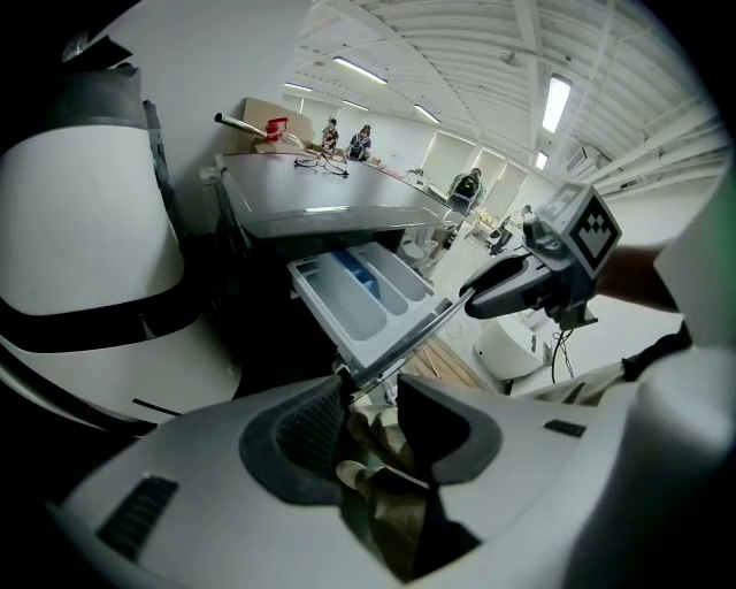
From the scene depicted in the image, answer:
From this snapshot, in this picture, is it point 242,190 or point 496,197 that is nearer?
point 242,190

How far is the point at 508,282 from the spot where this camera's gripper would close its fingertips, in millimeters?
162

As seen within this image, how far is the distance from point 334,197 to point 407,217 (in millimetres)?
123

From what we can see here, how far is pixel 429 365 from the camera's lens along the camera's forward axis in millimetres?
1199

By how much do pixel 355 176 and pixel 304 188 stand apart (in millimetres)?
222

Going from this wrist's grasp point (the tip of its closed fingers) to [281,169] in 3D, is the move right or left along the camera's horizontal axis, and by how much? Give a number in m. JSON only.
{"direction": "left", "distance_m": 0.197}

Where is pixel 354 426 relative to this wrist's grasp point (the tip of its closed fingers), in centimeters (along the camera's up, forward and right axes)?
(-50.2, 51.0, -6.4)

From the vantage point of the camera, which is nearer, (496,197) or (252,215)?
(252,215)

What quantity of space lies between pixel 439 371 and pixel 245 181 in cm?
143.5

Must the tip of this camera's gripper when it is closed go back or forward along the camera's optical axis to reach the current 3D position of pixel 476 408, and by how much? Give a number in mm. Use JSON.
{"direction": "back", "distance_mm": 61}

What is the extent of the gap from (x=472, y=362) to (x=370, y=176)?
1592 mm

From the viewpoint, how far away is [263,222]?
14.9 centimetres

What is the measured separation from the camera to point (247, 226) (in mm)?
140

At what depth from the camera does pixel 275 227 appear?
14.7 cm

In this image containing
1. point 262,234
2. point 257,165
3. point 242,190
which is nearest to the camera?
point 262,234

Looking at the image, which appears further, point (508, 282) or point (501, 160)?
point (501, 160)

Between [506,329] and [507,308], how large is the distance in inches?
56.32

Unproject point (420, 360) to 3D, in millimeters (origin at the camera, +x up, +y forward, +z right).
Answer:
(-498, 1211, 388)

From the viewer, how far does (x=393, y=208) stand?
0.917 ft

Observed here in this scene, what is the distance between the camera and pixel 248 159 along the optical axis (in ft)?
1.080

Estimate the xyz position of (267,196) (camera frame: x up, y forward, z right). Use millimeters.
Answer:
(134, 199, -138)

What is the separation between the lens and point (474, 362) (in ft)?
4.422

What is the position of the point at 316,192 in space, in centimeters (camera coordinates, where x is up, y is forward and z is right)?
(16.2, 24.8, -8.2)

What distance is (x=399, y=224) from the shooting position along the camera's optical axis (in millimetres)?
233

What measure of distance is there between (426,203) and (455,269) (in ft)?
8.709

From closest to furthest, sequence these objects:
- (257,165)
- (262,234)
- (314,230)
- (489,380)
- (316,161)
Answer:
(262,234) < (314,230) < (257,165) < (316,161) < (489,380)

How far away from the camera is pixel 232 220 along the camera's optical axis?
0.154 m
